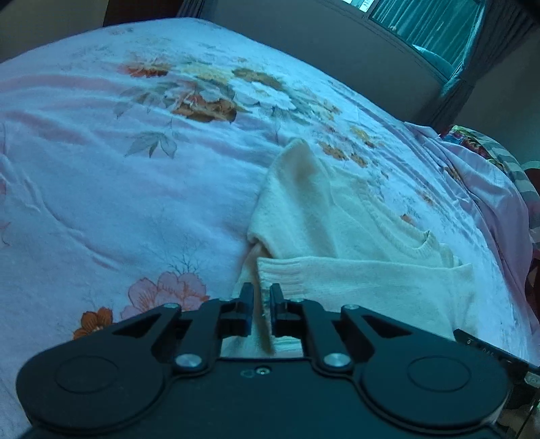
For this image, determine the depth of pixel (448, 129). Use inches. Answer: 35.0 inches.
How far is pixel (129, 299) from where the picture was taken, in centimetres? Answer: 14.0 centimetres.
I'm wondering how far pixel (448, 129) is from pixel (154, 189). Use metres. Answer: 1.270 metres.
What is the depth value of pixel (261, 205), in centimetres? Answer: 22.1 centimetres.
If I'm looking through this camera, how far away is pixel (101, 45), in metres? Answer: 0.354 metres.
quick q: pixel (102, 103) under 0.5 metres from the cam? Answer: Yes.
